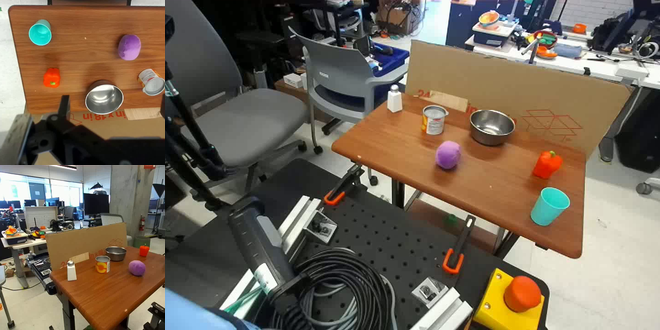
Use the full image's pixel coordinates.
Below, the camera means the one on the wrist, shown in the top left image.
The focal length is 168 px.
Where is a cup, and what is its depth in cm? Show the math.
Pixel: (40, 34)
Endpoints: (28, 34), (51, 31)
Apparent span = sqrt((51 - 28)**2 + (34 - 31)**2) = 23 px
Actual span ~ 5.0 cm
Depth = focal length * actual span / apparent span = 168 * 5.0 / 23 = 36.5 cm
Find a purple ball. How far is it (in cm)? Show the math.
Pixel: (129, 47)
Endpoints: (126, 60), (132, 34)
Apparent span = sqrt((132 - 126)**2 + (60 - 34)**2) = 27 px
Actual span ~ 6.6 cm
Depth = focal length * actual span / apparent span = 168 * 6.6 / 27 = 41.1 cm
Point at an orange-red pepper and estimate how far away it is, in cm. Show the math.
Pixel: (52, 78)
Endpoints: (51, 67), (51, 87)
Apparent span = 87 - 67 = 20 px
Actual span ~ 5.9 cm
Depth = focal length * actual span / apparent span = 168 * 5.9 / 20 = 49.6 cm
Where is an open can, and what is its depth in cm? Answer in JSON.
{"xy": [151, 82], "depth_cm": 51.5}
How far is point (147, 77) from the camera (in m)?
0.515
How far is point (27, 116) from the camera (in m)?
0.111
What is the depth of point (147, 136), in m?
0.563
